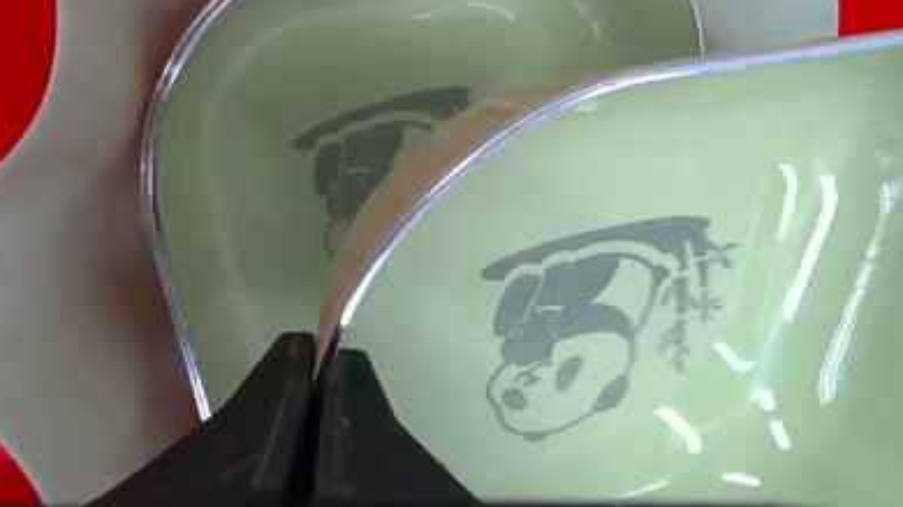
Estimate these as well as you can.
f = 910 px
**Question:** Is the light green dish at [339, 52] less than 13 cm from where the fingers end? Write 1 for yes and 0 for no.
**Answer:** 1

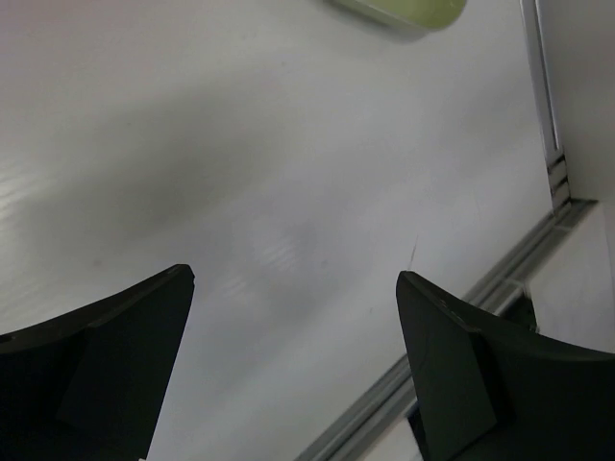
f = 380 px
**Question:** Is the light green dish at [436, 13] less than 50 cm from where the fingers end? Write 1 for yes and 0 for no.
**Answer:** 1

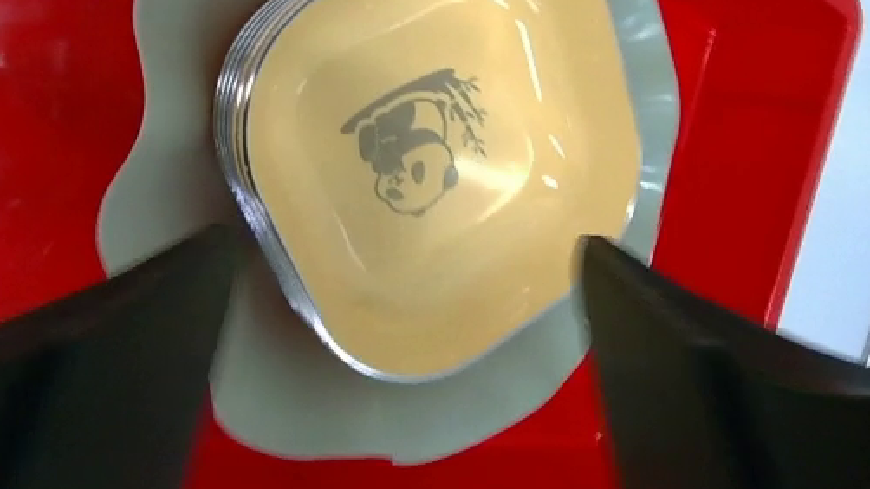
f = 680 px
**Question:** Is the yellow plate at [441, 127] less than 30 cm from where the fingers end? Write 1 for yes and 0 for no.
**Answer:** 1

